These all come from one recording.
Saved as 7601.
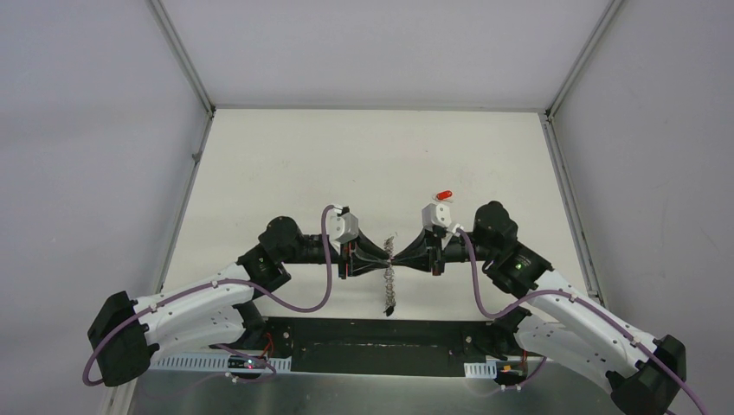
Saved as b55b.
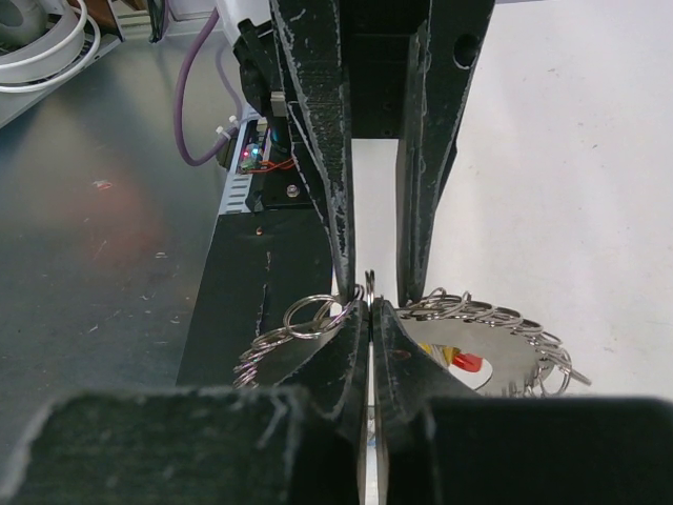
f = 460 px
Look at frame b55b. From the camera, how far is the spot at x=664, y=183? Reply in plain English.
41.4 cm from the camera.

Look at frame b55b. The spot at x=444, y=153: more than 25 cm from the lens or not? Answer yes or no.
no

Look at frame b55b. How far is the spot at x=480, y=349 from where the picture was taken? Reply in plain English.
Somewhere near 16.2 cm.

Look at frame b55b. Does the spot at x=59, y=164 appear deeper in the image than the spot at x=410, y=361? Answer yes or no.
yes

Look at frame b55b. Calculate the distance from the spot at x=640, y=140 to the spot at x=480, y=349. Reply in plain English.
Around 41.9 cm, point to point.

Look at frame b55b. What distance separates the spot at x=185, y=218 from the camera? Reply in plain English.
About 49.5 cm from the camera.

